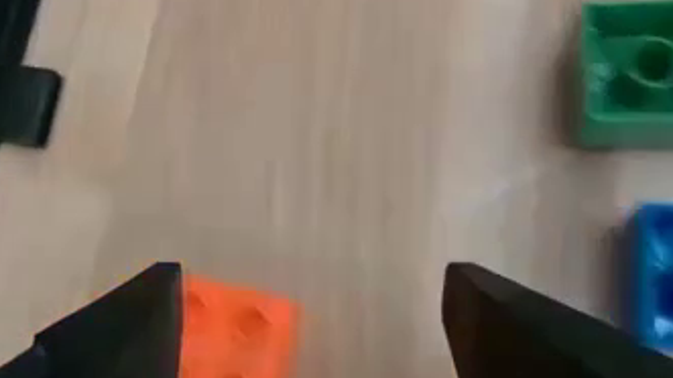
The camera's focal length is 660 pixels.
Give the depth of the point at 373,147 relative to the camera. 19.3 cm, roughly.
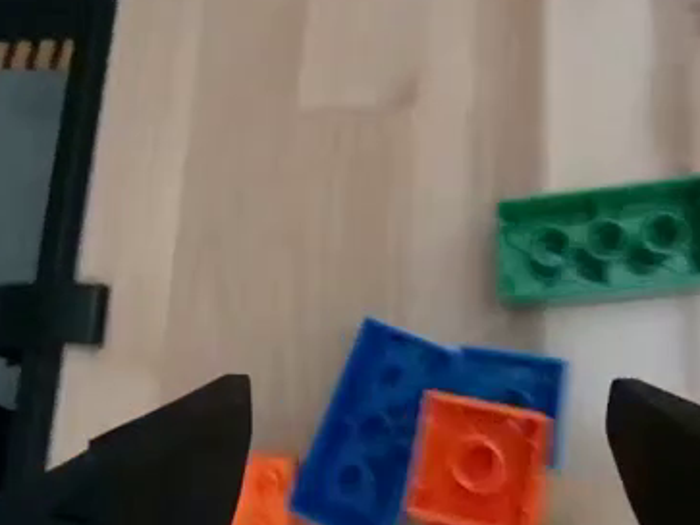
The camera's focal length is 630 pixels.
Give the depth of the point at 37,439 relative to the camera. 24.7 cm, roughly.
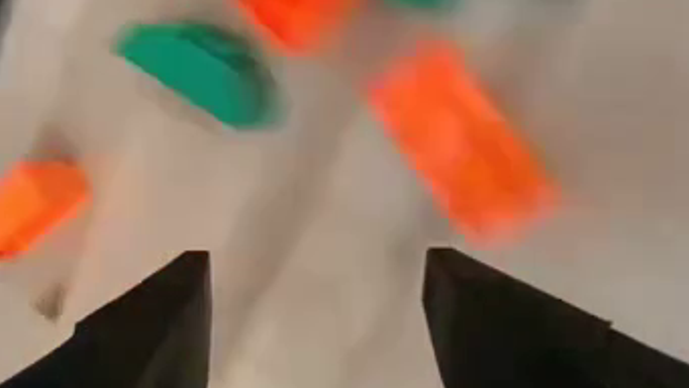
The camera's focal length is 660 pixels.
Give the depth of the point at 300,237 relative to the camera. 26.1 cm, roughly.
